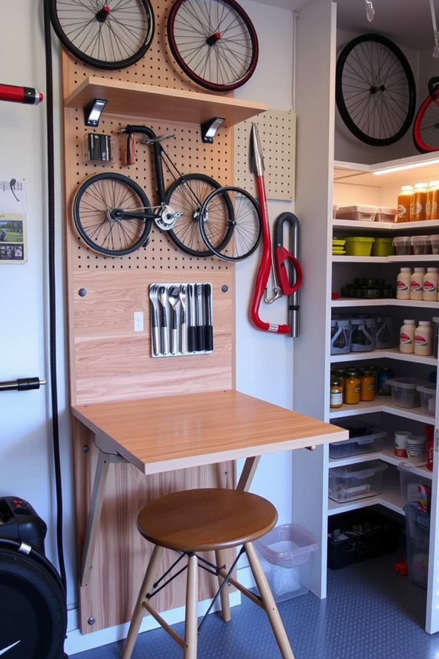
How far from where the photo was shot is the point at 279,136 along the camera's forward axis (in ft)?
8.29

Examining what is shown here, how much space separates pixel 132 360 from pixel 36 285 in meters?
0.44

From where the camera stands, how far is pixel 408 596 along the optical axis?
2540 millimetres

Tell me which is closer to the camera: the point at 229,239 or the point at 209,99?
the point at 209,99

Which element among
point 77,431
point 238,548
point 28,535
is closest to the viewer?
point 28,535

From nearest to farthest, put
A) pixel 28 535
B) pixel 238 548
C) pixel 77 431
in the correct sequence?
pixel 28 535 < pixel 77 431 < pixel 238 548

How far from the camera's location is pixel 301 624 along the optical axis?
2.36m

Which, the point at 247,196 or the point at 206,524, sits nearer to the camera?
the point at 206,524

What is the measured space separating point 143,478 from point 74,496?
0.27 m

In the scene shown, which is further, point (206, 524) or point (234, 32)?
point (234, 32)

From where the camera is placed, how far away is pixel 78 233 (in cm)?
209

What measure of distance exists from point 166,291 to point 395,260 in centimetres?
102

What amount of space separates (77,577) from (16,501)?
470mm

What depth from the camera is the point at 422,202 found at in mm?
2493

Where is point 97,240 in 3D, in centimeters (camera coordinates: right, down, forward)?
(-44, -32, 213)

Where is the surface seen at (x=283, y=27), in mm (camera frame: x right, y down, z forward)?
(273, -1283, 2528)

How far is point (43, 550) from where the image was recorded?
6.22ft

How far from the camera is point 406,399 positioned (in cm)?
266

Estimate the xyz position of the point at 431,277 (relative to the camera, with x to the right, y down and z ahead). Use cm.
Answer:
(87, -21, 244)

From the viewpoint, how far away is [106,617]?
88.1 inches

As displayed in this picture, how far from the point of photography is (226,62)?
2375 mm

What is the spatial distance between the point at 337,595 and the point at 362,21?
2.55 meters

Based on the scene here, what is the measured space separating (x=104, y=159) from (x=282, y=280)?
35.7 inches
